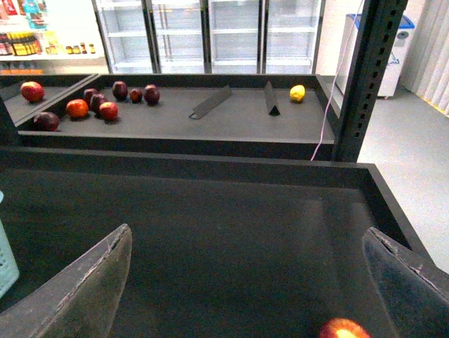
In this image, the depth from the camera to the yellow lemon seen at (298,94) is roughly 126.3 cm.
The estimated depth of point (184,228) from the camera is 65.6 cm.
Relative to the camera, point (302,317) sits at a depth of 47.9 cm.
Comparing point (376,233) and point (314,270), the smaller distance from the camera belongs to point (376,233).
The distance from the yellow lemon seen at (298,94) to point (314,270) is 89.8 cm.
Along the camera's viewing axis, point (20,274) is 54.1 cm out.
